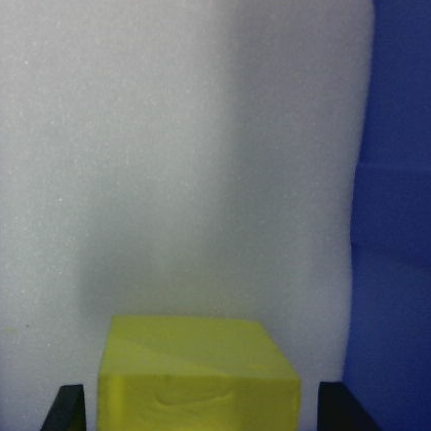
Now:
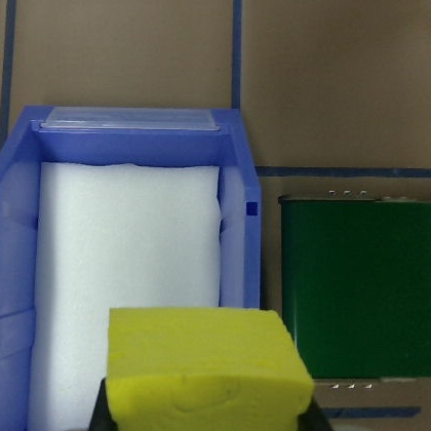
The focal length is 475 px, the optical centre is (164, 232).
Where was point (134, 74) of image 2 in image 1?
out of view
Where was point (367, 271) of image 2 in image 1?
out of view
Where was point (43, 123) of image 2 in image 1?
out of view
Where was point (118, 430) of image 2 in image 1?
on the gripper
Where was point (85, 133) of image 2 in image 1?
out of view
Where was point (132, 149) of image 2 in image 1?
out of view
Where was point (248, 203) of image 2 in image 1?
out of view
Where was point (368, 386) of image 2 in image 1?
out of view
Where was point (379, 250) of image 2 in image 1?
out of view
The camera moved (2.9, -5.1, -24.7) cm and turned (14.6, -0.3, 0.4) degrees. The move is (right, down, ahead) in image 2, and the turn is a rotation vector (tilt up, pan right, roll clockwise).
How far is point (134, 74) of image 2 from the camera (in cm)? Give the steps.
Same point in image 1: out of view, so can't triangulate
Estimated depth: about 49.2 cm
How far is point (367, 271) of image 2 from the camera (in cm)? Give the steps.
Same point in image 1: out of view, so can't triangulate
Estimated depth: about 40.4 cm
